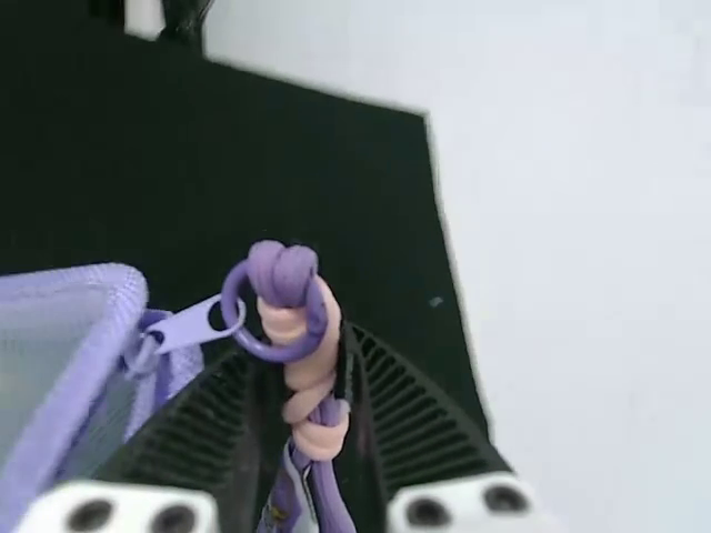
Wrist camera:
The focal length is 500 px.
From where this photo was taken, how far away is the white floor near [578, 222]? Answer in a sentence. The estimated depth of the white floor near [578, 222] from the camera is 52.7 cm.
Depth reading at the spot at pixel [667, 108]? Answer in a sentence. By my estimate, the spot at pixel [667, 108] is 55.4 cm from the camera.
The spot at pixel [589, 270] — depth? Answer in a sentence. The spot at pixel [589, 270] is at a depth of 51.1 cm.
